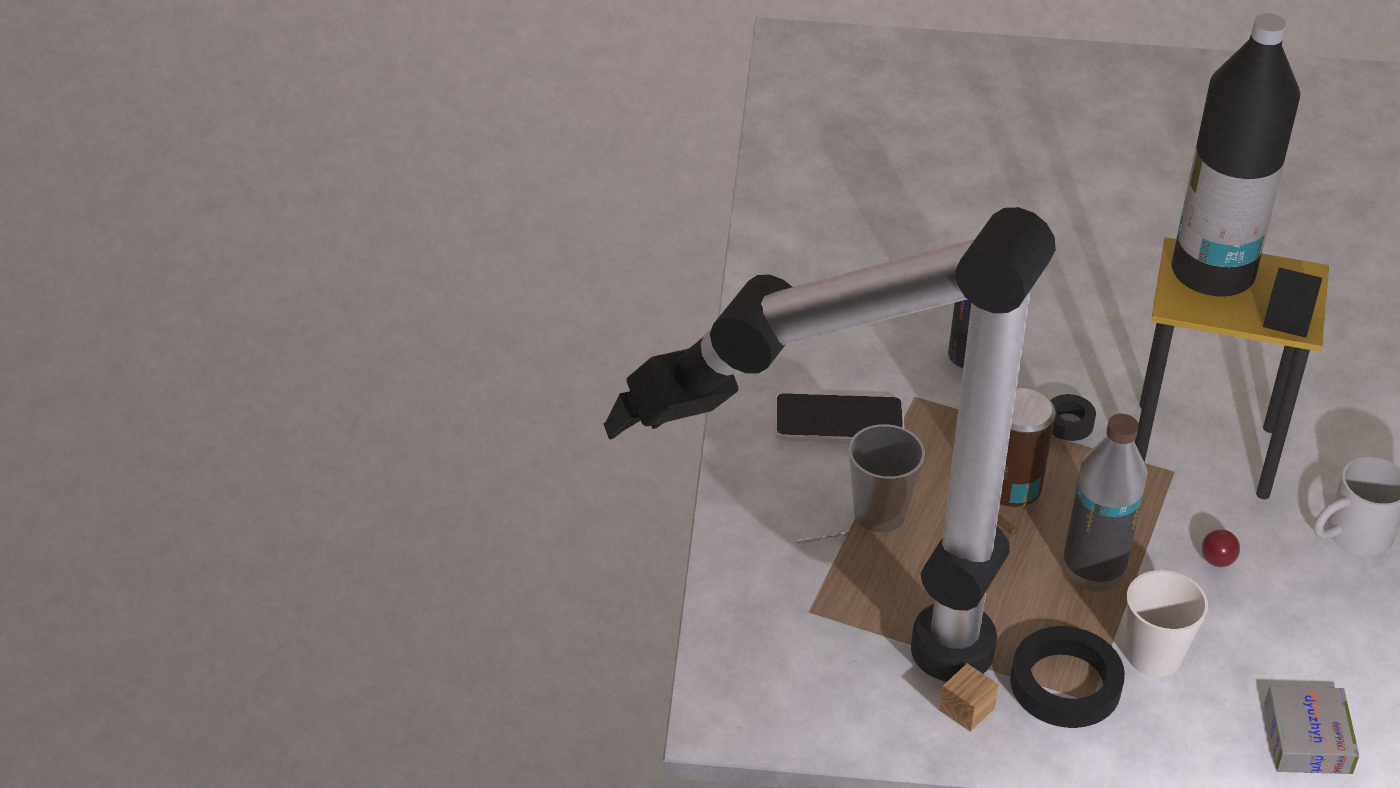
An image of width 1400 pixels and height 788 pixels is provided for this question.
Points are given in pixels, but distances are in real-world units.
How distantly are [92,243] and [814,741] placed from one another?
7.529 feet

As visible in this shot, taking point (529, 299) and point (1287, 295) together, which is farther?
point (529, 299)

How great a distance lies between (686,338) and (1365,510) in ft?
5.72

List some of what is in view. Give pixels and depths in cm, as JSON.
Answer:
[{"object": "cup", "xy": [1162, 620], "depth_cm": 241.3}, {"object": "mug", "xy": [1364, 507], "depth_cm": 247.1}]

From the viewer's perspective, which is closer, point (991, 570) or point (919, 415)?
point (991, 570)

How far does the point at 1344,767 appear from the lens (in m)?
2.30

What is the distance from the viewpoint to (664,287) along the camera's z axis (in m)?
4.14

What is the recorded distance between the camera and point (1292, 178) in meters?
2.98

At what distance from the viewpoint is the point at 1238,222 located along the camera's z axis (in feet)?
7.83

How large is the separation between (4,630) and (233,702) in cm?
38.2

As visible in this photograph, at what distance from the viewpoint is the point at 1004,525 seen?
2.52 meters

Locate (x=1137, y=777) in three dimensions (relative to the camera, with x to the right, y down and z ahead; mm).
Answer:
(423, 371, 2298)

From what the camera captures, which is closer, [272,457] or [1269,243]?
[1269,243]

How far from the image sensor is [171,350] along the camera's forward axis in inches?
157.38

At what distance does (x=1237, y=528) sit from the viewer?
2539 millimetres

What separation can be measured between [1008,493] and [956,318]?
237 mm

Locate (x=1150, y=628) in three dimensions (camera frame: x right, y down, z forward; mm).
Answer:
(442, 230, 2329)

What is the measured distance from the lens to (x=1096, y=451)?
7.788 feet
